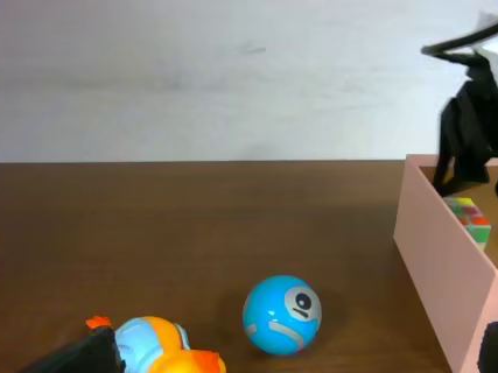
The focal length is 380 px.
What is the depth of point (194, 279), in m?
0.367
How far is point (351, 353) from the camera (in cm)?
29.3
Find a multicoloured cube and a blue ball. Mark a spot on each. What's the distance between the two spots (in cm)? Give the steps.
Multicoloured cube: at (470, 209), depth ≈ 36.5 cm
Blue ball: at (281, 307), depth ≈ 26.1 cm
Difference in the image plane ≈ 18.9 cm
Depth difference = 36.5 - 26.1 = 10.4 cm
Straight-line distance = √(difference in the image plane² + depth difference²) = √(18.9² + 10.4²) = 21.6 cm
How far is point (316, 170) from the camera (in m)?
0.590
